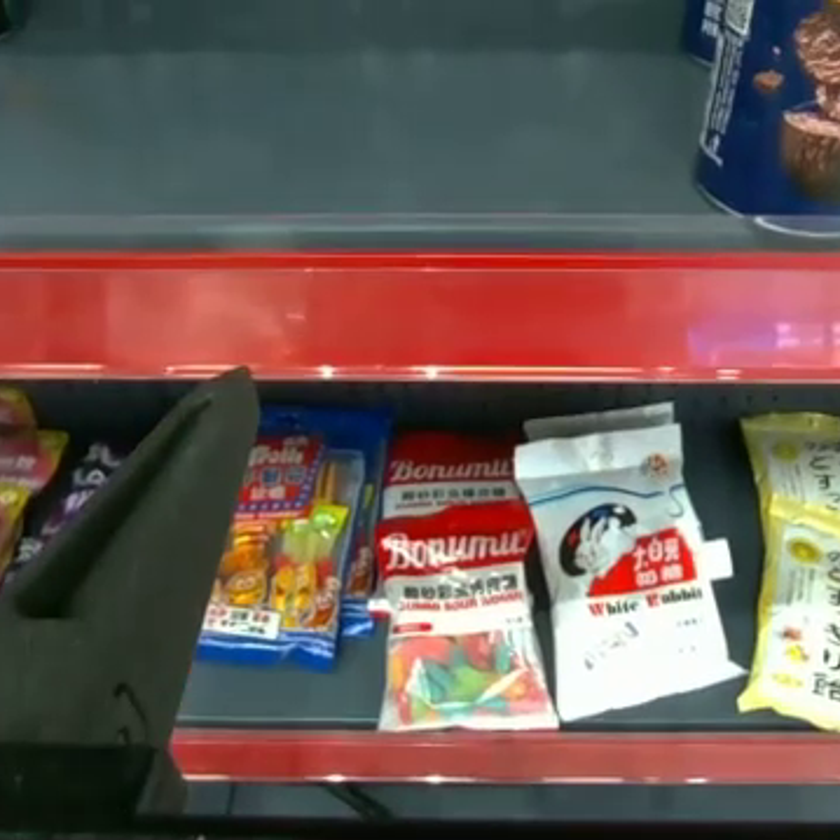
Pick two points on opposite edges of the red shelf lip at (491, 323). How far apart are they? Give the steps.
Physical size ≈ 3.9 cm
Edges: (491, 253), (491, 380)
Apparent size = 380 − 253 = 127 px
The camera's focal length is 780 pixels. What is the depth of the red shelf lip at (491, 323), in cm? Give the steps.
Depth = focal length × physical size / apparent size = 780 × 3.9 / 127 = 24.0 cm
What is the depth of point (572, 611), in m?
0.58
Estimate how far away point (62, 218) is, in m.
0.24
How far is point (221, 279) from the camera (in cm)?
23.8
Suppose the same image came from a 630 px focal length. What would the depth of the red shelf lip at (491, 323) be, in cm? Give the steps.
Depth = focal length × physical size / apparent size = 630 × 3.9 / 127 = 19.3 cm
